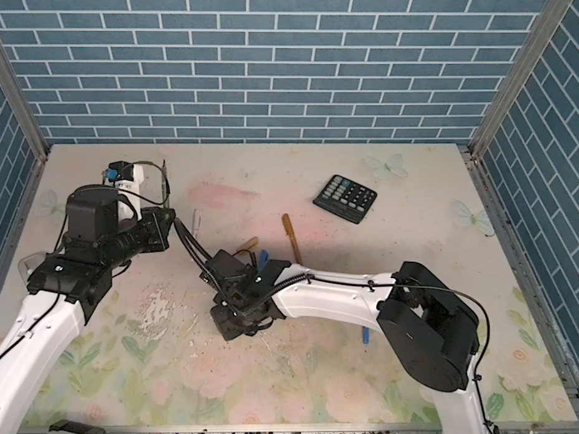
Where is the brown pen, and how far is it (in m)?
(287, 225), 1.072 m
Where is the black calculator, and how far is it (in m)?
(349, 199), 1.102 m
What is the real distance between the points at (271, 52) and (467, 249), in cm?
63.6
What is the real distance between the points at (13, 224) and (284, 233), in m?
0.67
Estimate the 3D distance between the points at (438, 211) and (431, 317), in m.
0.62
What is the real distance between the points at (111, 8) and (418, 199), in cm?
84.0
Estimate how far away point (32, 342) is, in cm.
48.4
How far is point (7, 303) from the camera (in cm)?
95.8
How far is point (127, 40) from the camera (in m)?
1.03
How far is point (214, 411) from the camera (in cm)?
81.9
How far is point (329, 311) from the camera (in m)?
0.60
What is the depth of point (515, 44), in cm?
103.2
